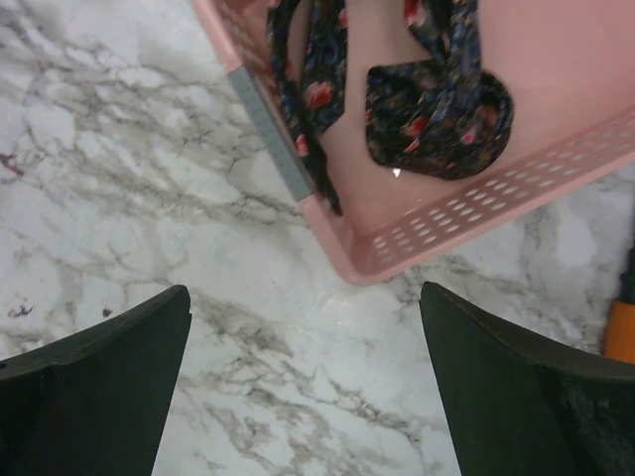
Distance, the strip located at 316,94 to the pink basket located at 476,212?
Just about 13.8 centimetres.

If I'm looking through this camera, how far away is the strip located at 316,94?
It's 28.0 centimetres away.

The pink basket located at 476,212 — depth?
24.1 centimetres, roughly.

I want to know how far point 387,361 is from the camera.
Its depth is about 33.8 centimetres.

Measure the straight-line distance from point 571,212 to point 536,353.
My estimate is 27.1 centimetres.

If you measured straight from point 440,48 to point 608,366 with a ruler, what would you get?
Straight line: 20.1 centimetres.

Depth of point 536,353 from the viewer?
I'd estimate 7.8 centimetres.

